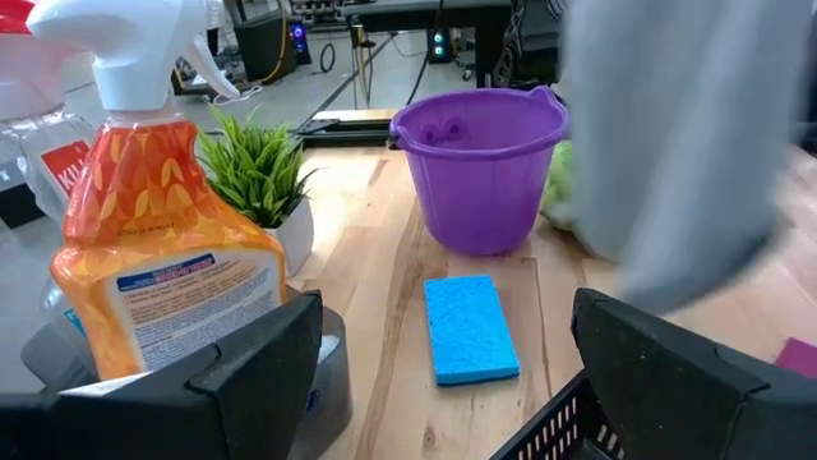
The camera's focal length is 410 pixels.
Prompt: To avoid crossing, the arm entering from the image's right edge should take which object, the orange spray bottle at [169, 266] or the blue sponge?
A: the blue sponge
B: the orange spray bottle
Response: A

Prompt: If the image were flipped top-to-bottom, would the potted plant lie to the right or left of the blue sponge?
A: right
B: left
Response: B

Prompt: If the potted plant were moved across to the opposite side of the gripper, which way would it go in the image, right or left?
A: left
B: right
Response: B

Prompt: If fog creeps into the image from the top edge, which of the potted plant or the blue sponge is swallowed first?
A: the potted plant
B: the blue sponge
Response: A

